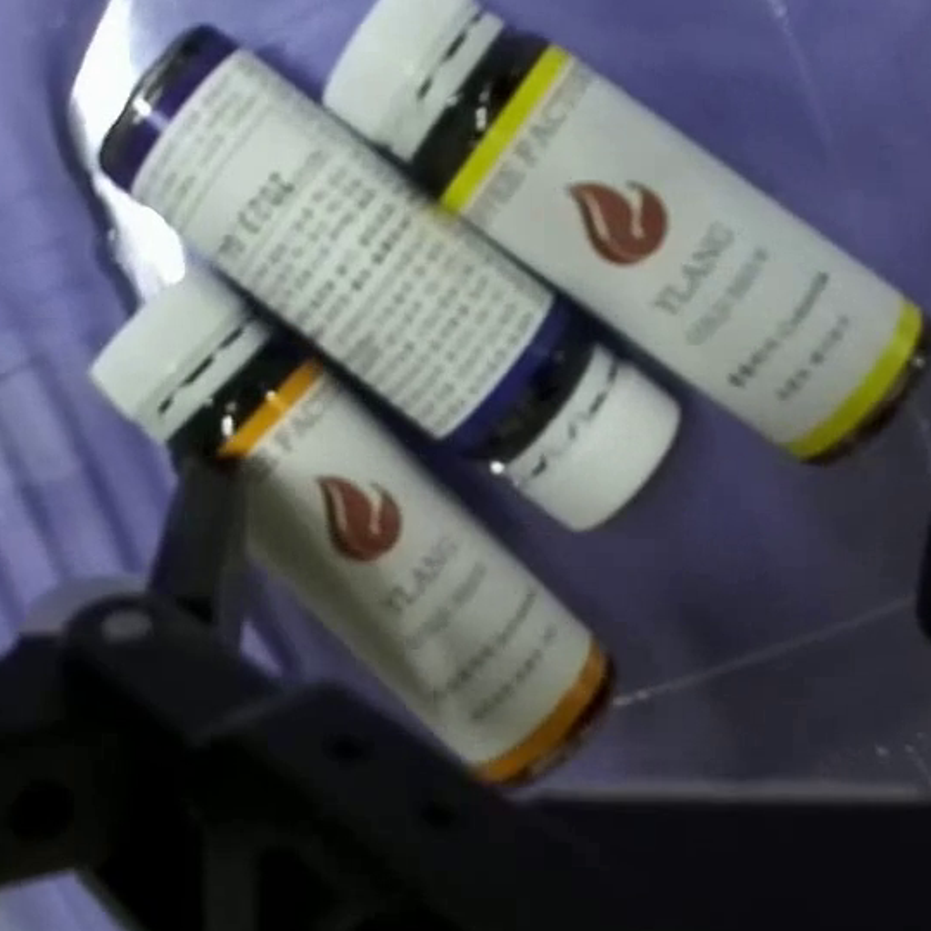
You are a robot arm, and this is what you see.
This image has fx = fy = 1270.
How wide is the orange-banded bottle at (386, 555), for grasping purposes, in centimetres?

Roughly 2.3 cm

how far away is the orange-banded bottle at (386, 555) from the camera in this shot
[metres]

Roughly 0.156 m

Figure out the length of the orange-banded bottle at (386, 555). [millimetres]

Roughly 77 mm

